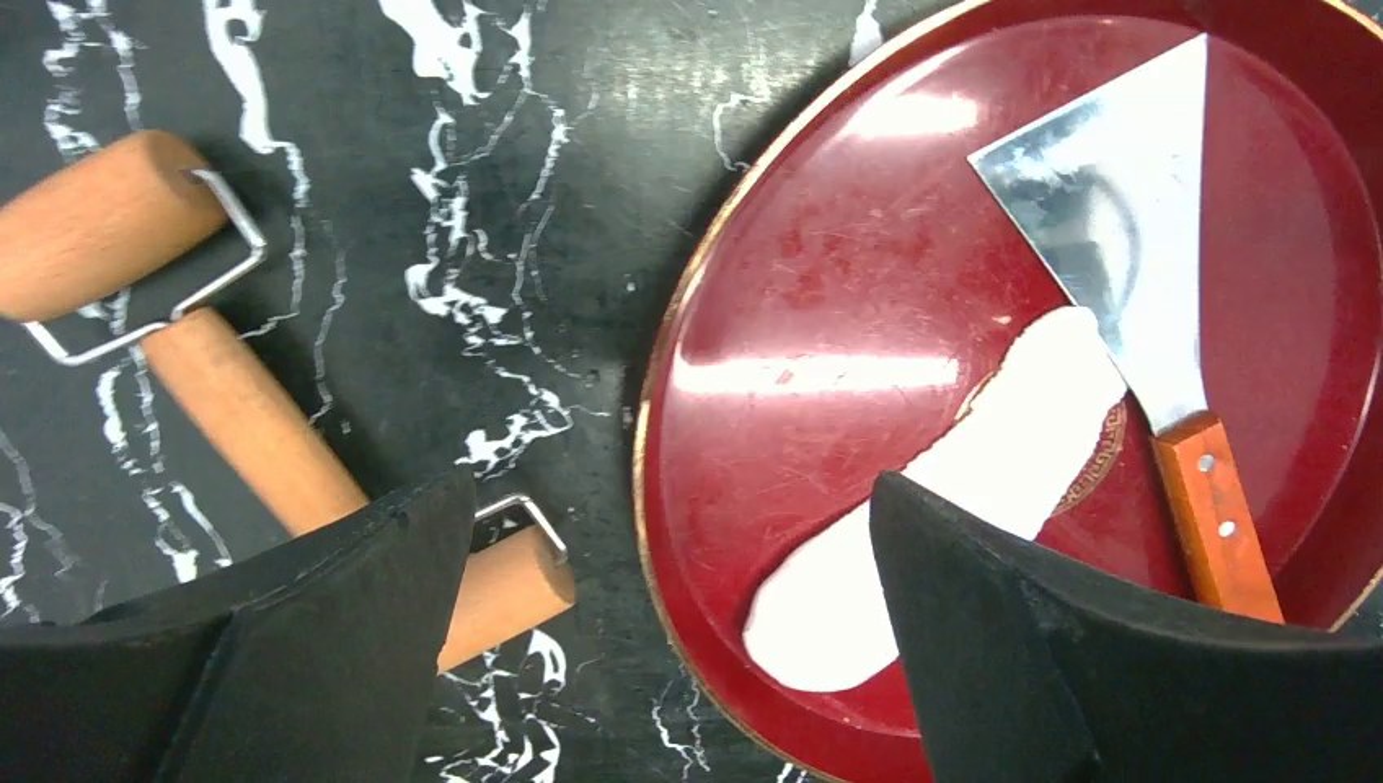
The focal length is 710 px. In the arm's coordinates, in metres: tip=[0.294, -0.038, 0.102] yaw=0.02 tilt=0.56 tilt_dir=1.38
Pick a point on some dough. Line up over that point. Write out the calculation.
Dough: pixel (1020, 444)
Where the gripper would land: (642, 387)
Offset right in the image ≈ 0.139 m
Offset up in the image ≈ -0.034 m
Image right, in the arm's axes = (cos(yaw), sin(yaw)) = (cos(0.02), sin(0.02)) = (1.000, 0.020)
Image up, in the arm's axes = (-sin(yaw), cos(yaw)) = (-0.020, 1.000)
Move = offset right × image right + offset up × image up = 0.139 × (1.000, 0.020) + (-0.034) × (-0.020, 1.000) = (0.140, -0.031) m
New position = tip + move = (0.294, -0.038) + (0.140, -0.031) = (0.434, -0.069) m
Length of the move = √(0.140² + (-0.031)²) = 0.143 m
Lined up before moving (within 0.02 m)? 0.143 ≥ 0.02, so no
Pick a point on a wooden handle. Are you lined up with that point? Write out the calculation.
Wooden handle: pixel (1217, 534)
Where the gripper would land: (642, 387)
Offset right in the image ≈ 0.216 m
Offset up in the image ≈ -0.068 m
Image right, in the arm's axes = (cos(yaw), sin(yaw)) = (cos(0.02), sin(0.02)) = (1.000, 0.020)
Image up, in the arm's axes = (-sin(yaw), cos(yaw)) = (-0.020, 1.000)
Move = offset right × image right + offset up × image up = 0.216 × (1.000, 0.020) + (-0.068) × (-0.020, 1.000) = (0.217, -0.064) m
New position = tip + move = (0.294, -0.038) + (0.217, -0.064) = (0.511, -0.102) m
Length of the move = √(0.217² + (-0.064)²) = 0.226 m
Lined up (within 0.02 m)? 0.226 ≥ 0.02, so no
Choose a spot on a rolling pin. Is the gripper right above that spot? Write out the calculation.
Rolling pin: pixel (123, 211)
Where the gripper would land: (642, 387)
Offset right in the image ≈ -0.129 m
Offset up in the image ≈ 0.053 m
Image right, in the arm's axes = (cos(yaw), sin(yaw)) = (cos(0.02), sin(0.02)) = (1.000, 0.020)
Image up, in the arm's axes = (-sin(yaw), cos(yaw)) = (-0.020, 1.000)
Move = offset right × image right + offset up × image up = -0.129 × (1.000, 0.020) + 0.053 × (-0.020, 1.000) = (-0.130, 0.050) m
New position = tip + move = (0.294, -0.038) + (-0.130, 0.050) = (0.164, 0.012) m
Length of the move = √((-0.130)² + 0.050²) = 0.139 m
Lined up (within 0.02 m)? 0.139 ≥ 0.02, so no
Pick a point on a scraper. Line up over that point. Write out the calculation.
Scraper: pixel (1091, 175)
Where the gripper would land: (642, 387)
Offset right in the image ≈ 0.149 m
Offset up in the image ≈ 0.060 m
Image right, in the arm's axes = (cos(yaw), sin(yaw)) = (cos(0.02), sin(0.02)) = (1.000, 0.020)
Image up, in the arm's axes = (-sin(yaw), cos(yaw)) = (-0.020, 1.000)
Move = offset right × image right + offset up × image up = 0.149 × (1.000, 0.020) + 0.060 × (-0.020, 1.000) = (0.148, 0.063) m
New position = tip + move = (0.294, -0.038) + (0.148, 0.063) = (0.442, 0.025) m
Length of the move = √(0.148² + 0.063²) = 0.161 m
Lined up before moving (within 0.02 m)? 0.161 ≥ 0.02, so no
